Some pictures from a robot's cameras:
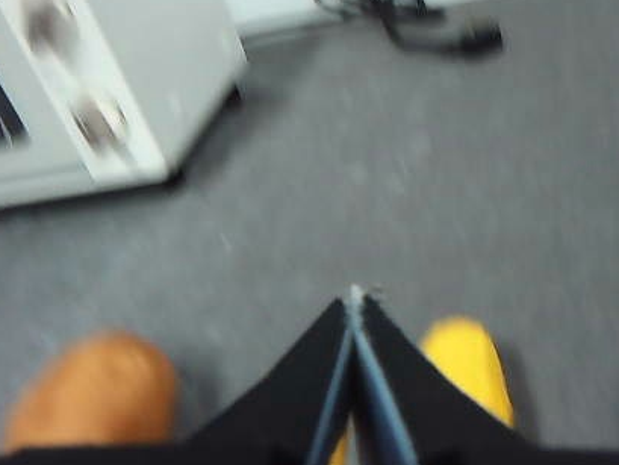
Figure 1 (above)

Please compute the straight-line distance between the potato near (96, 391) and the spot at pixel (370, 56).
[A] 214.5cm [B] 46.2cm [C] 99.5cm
B
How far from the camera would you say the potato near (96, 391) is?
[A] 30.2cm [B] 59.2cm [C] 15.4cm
A
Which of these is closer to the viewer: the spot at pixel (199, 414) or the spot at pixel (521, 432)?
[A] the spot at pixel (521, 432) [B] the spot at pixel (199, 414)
A
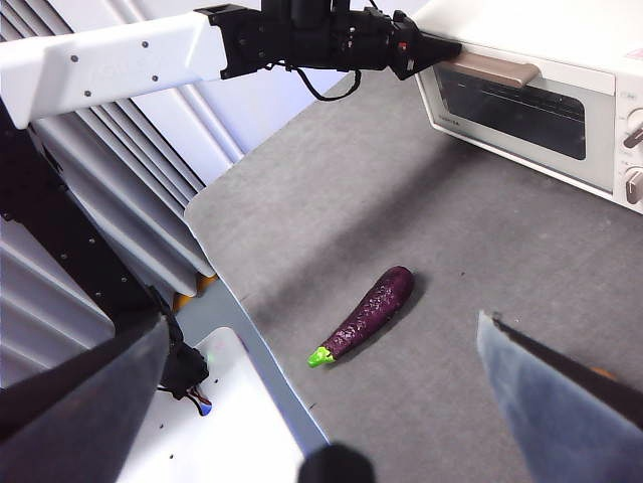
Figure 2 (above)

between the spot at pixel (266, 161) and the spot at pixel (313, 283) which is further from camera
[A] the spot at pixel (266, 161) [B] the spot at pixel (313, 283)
A
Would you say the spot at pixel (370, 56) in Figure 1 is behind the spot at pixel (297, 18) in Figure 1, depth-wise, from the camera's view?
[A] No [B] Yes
A
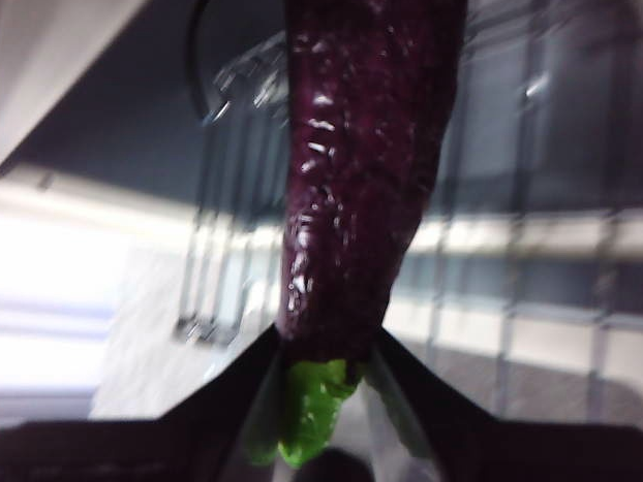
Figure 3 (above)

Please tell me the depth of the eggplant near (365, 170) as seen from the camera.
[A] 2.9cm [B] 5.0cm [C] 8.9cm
C
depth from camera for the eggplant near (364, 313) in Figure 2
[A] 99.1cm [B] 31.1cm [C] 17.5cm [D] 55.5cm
D
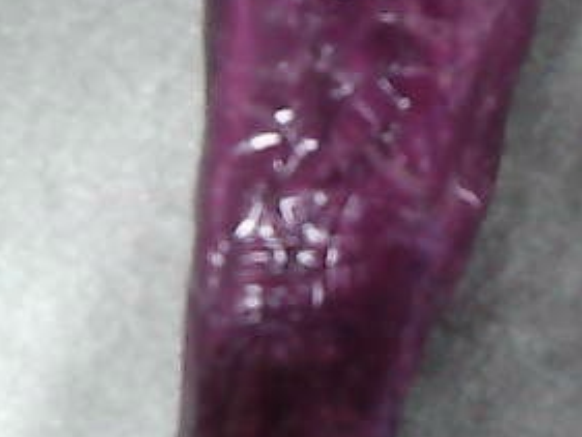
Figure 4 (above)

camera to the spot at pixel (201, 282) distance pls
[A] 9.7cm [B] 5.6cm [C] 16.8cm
A
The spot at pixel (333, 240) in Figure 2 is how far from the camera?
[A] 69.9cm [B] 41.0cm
A
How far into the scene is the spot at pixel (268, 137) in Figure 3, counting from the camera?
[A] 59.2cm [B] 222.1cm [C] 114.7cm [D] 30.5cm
D
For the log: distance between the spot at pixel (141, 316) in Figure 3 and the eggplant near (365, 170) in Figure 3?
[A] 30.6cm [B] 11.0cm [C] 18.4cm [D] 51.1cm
D
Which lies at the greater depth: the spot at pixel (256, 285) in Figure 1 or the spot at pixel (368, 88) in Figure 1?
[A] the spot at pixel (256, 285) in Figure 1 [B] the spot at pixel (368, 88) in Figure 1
B
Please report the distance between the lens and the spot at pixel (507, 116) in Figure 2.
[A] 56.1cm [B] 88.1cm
A
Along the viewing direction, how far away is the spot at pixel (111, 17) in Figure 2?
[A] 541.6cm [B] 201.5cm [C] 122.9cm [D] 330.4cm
C
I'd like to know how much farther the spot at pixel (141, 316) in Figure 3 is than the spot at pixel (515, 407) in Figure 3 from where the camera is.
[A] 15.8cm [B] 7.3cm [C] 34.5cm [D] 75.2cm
C
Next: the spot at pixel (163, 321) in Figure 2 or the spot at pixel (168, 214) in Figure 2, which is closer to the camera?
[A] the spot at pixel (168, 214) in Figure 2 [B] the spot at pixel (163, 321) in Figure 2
B
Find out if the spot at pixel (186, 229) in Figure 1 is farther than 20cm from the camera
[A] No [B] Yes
B
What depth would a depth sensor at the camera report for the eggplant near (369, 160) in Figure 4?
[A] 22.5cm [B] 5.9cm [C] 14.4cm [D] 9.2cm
D
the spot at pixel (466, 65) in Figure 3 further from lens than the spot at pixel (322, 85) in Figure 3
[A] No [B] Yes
B
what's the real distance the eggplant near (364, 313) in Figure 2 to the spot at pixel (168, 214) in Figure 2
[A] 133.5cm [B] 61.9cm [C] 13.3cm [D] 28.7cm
A
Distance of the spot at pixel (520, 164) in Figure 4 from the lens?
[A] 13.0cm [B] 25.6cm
A
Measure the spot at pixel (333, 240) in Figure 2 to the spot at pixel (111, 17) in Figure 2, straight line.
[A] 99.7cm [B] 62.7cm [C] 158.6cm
A
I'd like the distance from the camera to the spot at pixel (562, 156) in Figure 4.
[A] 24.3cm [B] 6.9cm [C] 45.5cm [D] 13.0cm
D
